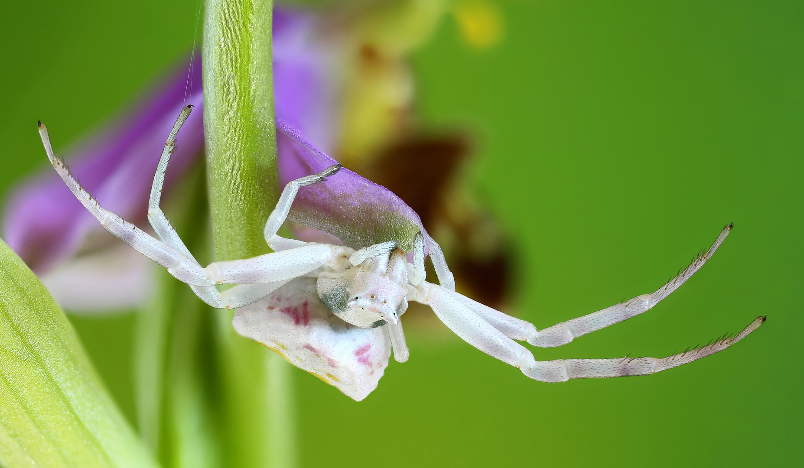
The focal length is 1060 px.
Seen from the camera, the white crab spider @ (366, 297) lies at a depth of 33mm.
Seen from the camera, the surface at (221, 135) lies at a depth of 31mm.
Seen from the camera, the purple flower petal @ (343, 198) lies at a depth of 32mm.
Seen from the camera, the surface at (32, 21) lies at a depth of 48mm.
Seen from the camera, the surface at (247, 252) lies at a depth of 33mm.
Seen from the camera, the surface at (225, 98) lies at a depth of 31mm.
